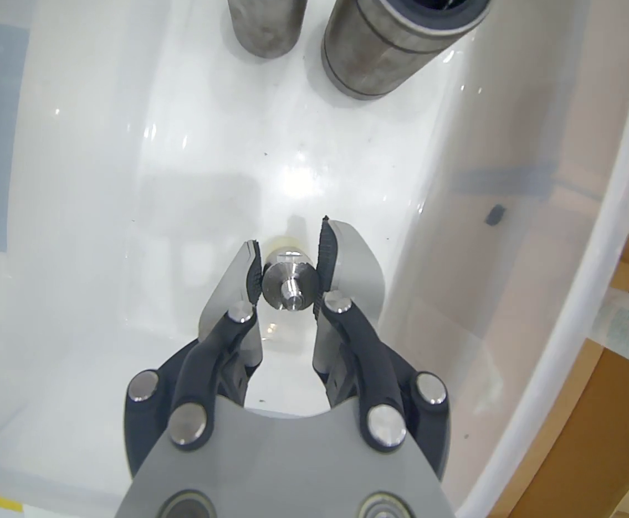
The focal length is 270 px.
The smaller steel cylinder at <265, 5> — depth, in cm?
9.5 cm
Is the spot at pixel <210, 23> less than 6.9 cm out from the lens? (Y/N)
N
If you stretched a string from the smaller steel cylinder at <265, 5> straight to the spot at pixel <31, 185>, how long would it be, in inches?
5.8 in
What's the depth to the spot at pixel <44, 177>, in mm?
123 mm
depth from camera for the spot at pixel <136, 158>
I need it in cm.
13.9 cm
